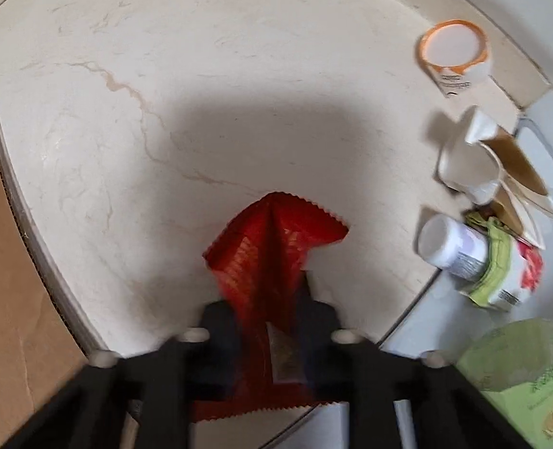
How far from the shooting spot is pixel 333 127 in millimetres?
149

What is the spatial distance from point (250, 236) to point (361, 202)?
61 mm

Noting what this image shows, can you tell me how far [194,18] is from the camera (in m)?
0.162

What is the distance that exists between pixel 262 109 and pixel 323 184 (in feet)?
0.170

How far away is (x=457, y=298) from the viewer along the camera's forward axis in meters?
0.135

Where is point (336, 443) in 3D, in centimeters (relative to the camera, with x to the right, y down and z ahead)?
(3.1, 11.0, 11.7)

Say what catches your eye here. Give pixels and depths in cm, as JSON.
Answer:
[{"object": "cream marble countertop", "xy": [169, 73], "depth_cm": 15.1}, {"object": "red wrapper", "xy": [270, 245], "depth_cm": 11.3}]

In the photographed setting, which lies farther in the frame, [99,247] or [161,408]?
[99,247]

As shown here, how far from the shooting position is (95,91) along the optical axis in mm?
146

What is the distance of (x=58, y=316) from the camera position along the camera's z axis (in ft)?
0.369

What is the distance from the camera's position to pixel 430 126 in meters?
0.154

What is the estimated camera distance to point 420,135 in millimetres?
152

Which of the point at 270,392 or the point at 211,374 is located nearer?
the point at 211,374

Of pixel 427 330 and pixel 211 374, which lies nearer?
pixel 211 374

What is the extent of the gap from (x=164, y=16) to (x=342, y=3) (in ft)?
0.434

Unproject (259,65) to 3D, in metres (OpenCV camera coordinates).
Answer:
(-0.009, -0.092, 0.155)

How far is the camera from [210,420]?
11.3 centimetres

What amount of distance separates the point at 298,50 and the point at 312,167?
0.080 metres
